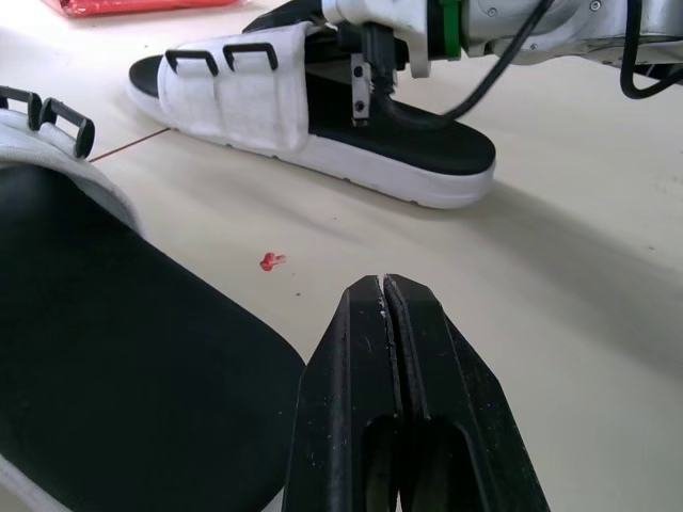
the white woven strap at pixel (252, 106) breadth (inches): 2.4
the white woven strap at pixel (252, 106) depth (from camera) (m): 0.244
